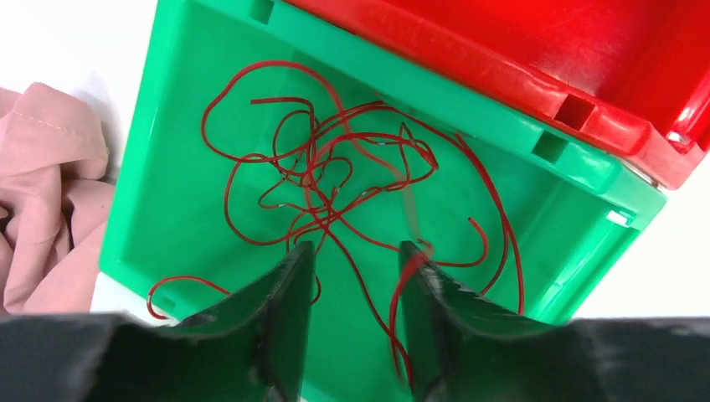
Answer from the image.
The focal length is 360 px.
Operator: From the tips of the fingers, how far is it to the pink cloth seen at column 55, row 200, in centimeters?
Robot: 17.5 centimeters
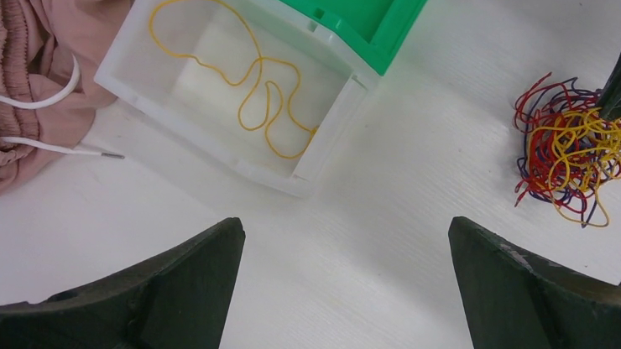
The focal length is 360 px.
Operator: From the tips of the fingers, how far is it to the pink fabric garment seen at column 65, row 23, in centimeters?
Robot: 29.2 centimeters
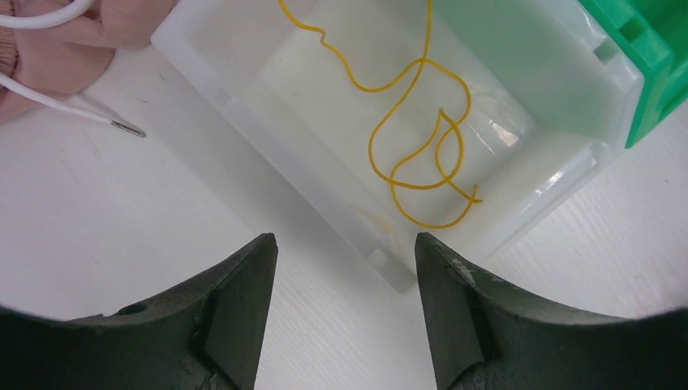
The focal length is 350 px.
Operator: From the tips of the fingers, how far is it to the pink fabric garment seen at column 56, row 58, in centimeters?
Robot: 18.1 centimeters
